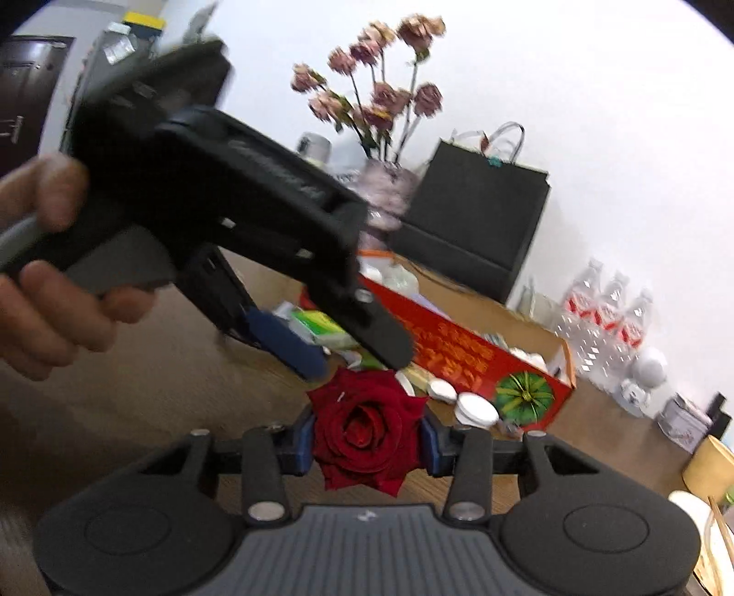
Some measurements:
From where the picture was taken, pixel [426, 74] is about 26.7 in away.
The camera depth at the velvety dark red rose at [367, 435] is 4.2 in.
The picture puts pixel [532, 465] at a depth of 2.8 in.
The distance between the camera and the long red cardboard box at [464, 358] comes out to 12.8 in.
